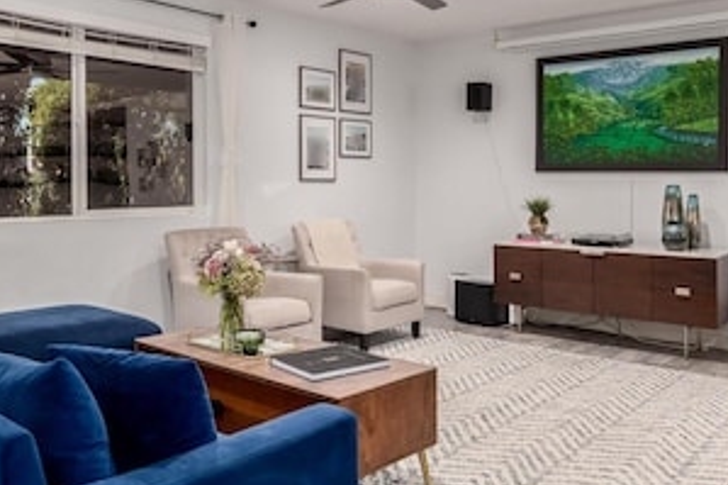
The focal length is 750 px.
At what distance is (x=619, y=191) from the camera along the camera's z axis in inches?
241

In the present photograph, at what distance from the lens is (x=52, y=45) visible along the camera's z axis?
14.4 feet

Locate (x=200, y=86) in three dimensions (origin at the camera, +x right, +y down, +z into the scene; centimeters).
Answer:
(-119, -113, 526)

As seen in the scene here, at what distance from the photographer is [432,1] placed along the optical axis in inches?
155

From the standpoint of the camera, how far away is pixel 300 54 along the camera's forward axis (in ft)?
19.5

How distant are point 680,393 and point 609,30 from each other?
2.90 metres

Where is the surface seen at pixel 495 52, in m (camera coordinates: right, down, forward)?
(1.17, -1.73, 6.71)

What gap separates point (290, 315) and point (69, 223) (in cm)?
148

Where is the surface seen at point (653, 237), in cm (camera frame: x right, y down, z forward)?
(225, -6, 600)

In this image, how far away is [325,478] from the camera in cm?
192

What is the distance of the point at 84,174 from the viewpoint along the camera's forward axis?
15.1 ft

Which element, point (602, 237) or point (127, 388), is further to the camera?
point (602, 237)

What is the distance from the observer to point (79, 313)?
159 inches

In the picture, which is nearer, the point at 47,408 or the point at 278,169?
the point at 47,408

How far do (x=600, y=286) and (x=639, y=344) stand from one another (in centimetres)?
56

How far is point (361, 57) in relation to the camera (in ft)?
21.4

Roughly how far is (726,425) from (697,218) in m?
2.08

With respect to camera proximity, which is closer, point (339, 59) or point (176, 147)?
point (176, 147)

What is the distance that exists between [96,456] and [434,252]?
19.3 ft

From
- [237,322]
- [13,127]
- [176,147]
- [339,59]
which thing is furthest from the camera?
[339,59]

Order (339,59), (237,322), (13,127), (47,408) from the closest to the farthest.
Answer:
(47,408), (237,322), (13,127), (339,59)

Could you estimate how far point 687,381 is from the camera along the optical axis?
4.80m

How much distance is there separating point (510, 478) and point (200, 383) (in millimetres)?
1881
